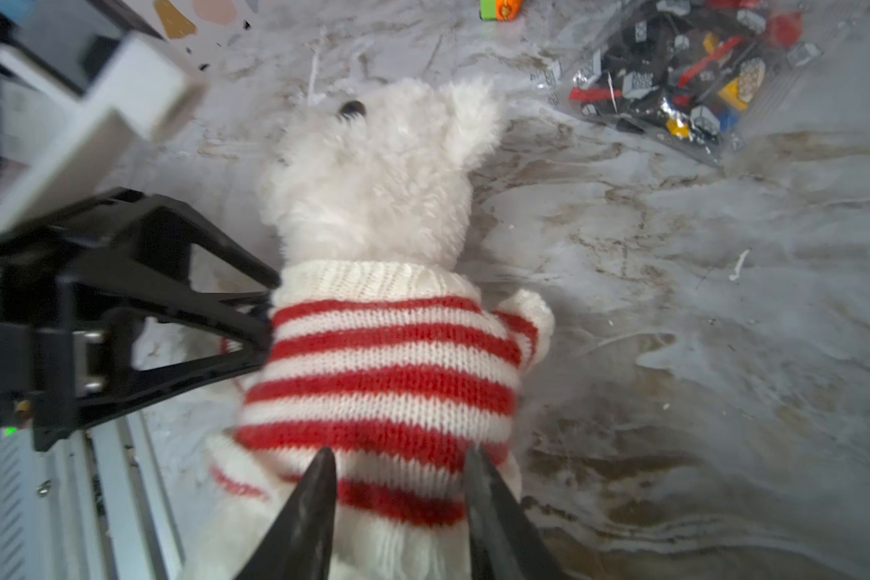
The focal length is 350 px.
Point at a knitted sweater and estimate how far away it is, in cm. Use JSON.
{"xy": [389, 380], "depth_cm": 11.1}
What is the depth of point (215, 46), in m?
0.555
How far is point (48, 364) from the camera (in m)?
0.122
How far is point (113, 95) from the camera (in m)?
0.121
